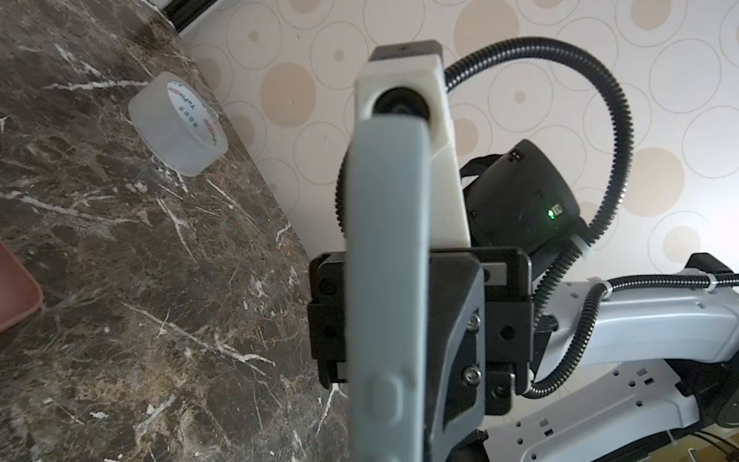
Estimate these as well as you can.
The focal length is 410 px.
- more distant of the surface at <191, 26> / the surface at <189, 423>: surface at <191, 26>
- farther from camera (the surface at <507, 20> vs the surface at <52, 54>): surface at <507, 20>
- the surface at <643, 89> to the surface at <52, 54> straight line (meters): 0.78
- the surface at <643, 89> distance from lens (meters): 0.66
